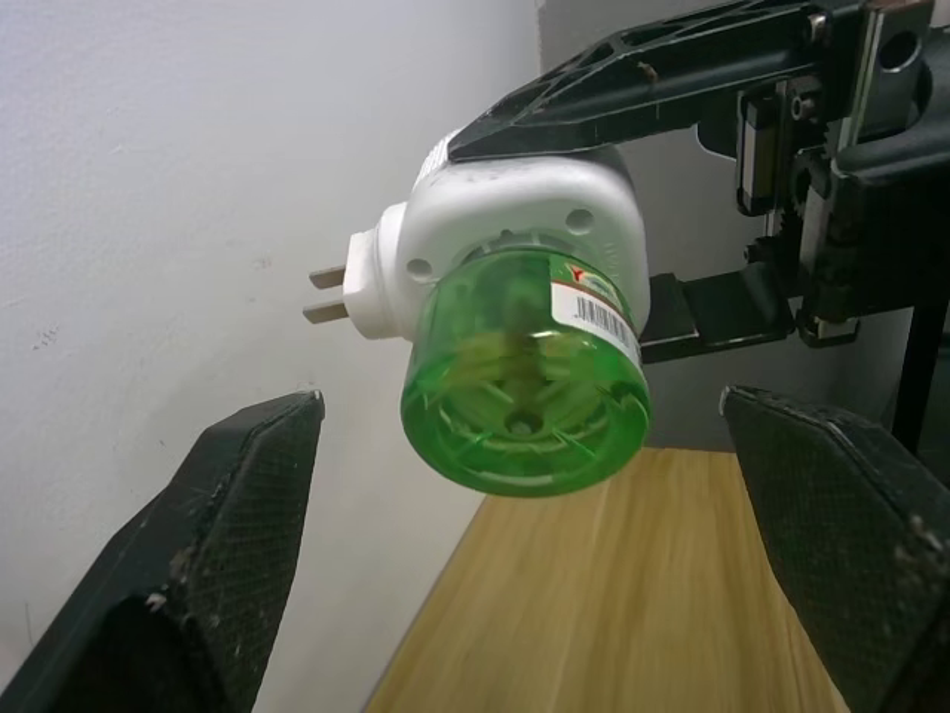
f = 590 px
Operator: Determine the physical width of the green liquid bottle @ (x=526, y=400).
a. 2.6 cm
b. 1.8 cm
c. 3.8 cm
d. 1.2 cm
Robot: c
